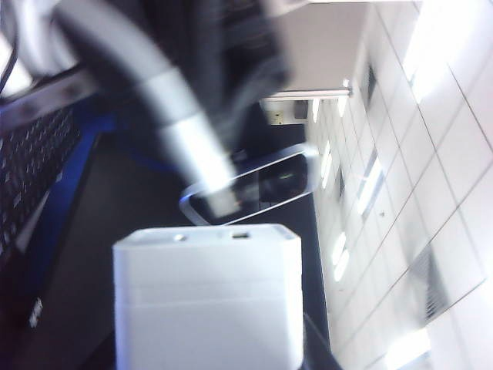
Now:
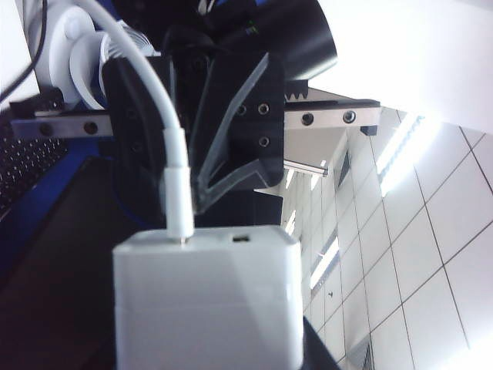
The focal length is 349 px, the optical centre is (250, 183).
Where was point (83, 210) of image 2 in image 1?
[108, 188]
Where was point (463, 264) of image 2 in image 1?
out of view
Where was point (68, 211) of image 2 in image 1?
[94, 192]
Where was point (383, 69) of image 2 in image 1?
out of view
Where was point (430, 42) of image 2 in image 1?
out of view
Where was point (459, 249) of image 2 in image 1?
out of view
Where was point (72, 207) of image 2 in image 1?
[96, 188]
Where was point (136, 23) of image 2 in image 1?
moved
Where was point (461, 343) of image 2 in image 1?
out of view
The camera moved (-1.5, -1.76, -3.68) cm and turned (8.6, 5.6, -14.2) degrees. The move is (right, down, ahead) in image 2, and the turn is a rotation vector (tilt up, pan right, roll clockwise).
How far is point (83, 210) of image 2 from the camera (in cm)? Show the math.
Same point in image 1: (108, 188)
Lens distortion: small
With the camera's turn undone = (108, 188) rotated by (-8.6, -5.6, 14.2) degrees = (62, 200)
Shift in x = 62 - 83 = -21 px
Pixels from centre = 62 - 250 = -188 px
Depth = (focal length × move right - pixels from centre × move ahead) / shift = (349 × (-1.5) - (-188) × (-3.68)) / (-21) = (-523.5 - 691.84) / (-21) = -1215.34 / (-21) = 57.9 cm
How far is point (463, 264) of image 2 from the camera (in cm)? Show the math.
Same point in image 1: out of view, so can't triangulate
Depth by eye ≈ 251.7 cm
